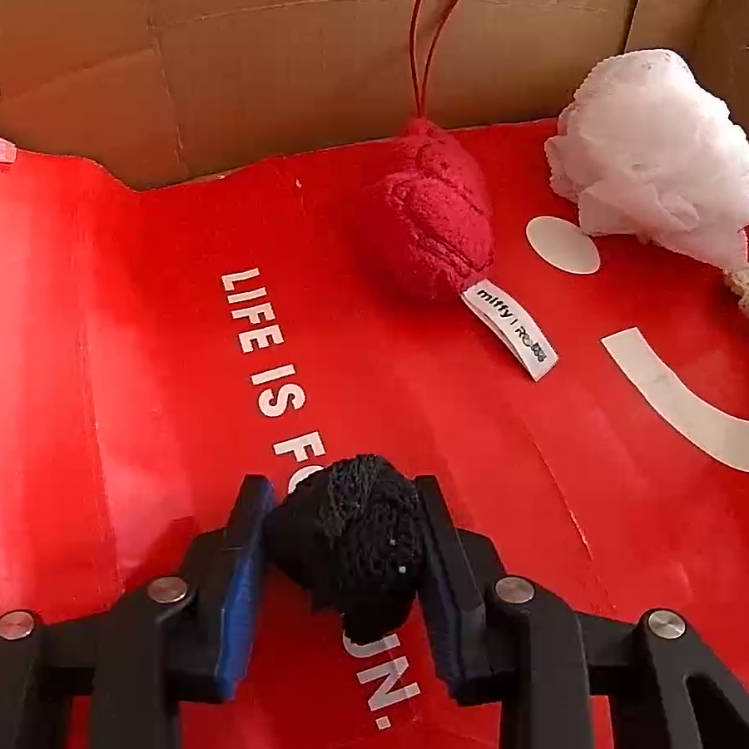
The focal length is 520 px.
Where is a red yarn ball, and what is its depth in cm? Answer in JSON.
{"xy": [426, 230], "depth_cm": 13.9}
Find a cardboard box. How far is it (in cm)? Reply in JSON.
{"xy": [172, 8], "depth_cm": 13.0}
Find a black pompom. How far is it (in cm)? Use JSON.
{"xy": [348, 534], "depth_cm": 8.9}
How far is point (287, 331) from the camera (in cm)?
15.5
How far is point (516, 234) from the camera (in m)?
0.179
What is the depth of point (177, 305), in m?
0.158
